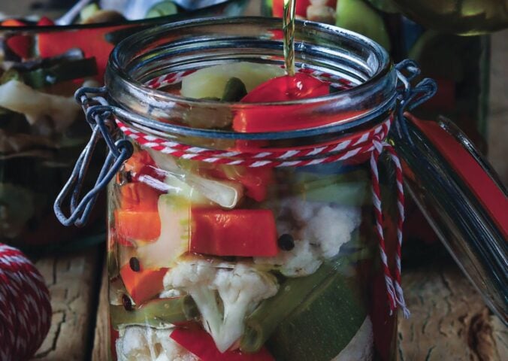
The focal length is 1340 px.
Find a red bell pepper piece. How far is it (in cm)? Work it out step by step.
Position in the image: (287, 110)
Edges: (234, 116), (367, 110)
Apparent span = √((367 − 234)² + (116 − 110)²) = 133 px
Physical span ≈ 4.4 cm
Depth = focal length × physical span ÷ apparent span = 1340 × 4.4 ÷ 133 = 44.3 cm
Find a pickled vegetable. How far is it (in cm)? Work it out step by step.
Position in the image: (223, 74)
Edges: (182, 87), (283, 69)
Apparent span = √((283 − 182)² + (87 − 69)²) = 103 px
Physical span ≈ 3.9 cm
Depth = focal length × physical span ÷ apparent span = 1340 × 3.9 ÷ 103 = 50.7 cm
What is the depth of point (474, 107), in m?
0.627
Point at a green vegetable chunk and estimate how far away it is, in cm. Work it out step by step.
Position in the image: (155, 313)
Edges: (111, 318), (197, 307)
Apparent span = √((197 − 111)² + (318 − 307)²) = 87 px
Physical span ≈ 3.1 cm
Depth = focal length × physical span ÷ apparent span = 1340 × 3.1 ÷ 87 = 47.7 cm
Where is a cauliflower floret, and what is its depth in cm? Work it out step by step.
Position in the image: (228, 291)
Edges: (167, 274), (255, 306)
Apparent span = √((255 − 167)² + (306 − 274)²) = 94 px
Physical span ≈ 3.3 cm
Depth = focal length × physical span ÷ apparent span = 1340 × 3.3 ÷ 94 = 47.0 cm
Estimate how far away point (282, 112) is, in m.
0.444
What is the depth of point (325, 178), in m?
0.466
